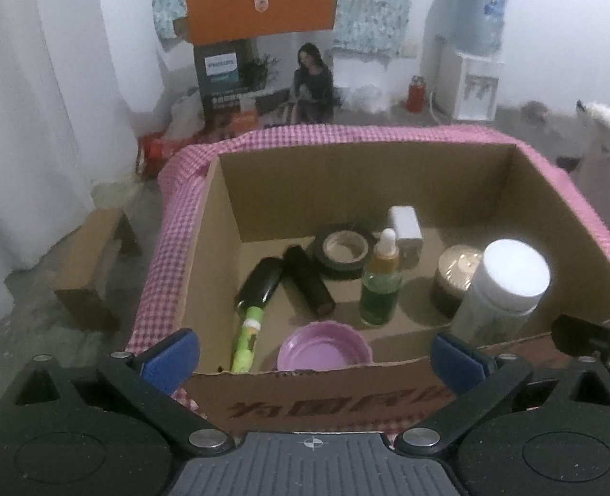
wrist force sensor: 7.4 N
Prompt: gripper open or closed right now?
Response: open, fingers wide apart

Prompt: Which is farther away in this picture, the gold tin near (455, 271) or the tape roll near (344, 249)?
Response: tape roll

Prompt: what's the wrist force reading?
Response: 7.4 N

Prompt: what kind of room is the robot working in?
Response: It looks like an indoor room with white walls, a bare grey floor and a water dispenser at the back.

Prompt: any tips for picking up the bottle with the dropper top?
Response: Grip it gently around the body and keep it upright, since it may be glass and holds liquid.

